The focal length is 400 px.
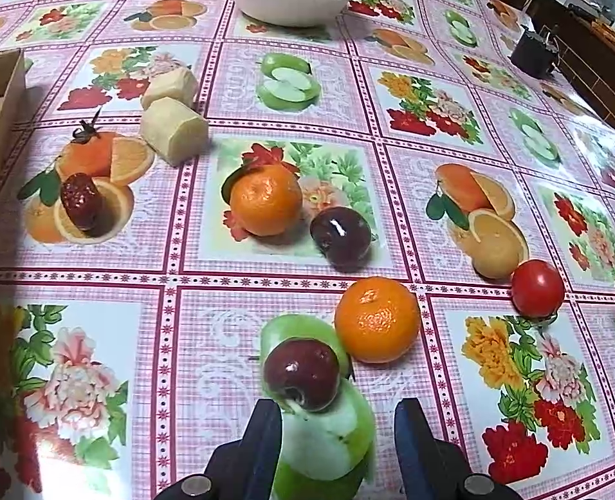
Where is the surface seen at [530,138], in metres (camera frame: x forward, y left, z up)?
(0.341, -0.217, 0.119)

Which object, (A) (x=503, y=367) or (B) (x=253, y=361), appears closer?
(B) (x=253, y=361)

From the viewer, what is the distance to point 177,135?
204mm

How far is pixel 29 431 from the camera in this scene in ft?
0.391

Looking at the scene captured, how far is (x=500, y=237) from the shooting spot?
209 mm

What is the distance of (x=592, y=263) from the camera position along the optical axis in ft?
0.835

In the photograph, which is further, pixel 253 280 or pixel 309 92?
pixel 309 92

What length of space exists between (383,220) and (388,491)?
14.5cm

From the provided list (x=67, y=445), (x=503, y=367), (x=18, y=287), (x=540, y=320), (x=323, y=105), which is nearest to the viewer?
(x=67, y=445)

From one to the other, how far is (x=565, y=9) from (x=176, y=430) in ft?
4.883

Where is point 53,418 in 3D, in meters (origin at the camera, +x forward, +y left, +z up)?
(0.126, 0.105, -0.063)

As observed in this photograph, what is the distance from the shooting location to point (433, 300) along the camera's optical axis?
0.651ft

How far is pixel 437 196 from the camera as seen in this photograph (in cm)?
24.9

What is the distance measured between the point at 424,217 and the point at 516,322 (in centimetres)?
8.4

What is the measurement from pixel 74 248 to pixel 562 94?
60.0cm

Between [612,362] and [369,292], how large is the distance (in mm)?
189

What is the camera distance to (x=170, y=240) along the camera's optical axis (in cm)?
18.8

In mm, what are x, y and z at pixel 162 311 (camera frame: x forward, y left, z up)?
(165, 64, -26)

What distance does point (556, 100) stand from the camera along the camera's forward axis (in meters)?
0.421

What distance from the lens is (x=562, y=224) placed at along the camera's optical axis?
10.67 inches

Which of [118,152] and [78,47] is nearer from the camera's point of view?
[118,152]

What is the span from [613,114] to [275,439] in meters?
1.185

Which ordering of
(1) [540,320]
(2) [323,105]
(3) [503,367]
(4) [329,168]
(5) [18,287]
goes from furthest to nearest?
(2) [323,105]
(4) [329,168]
(1) [540,320]
(3) [503,367]
(5) [18,287]
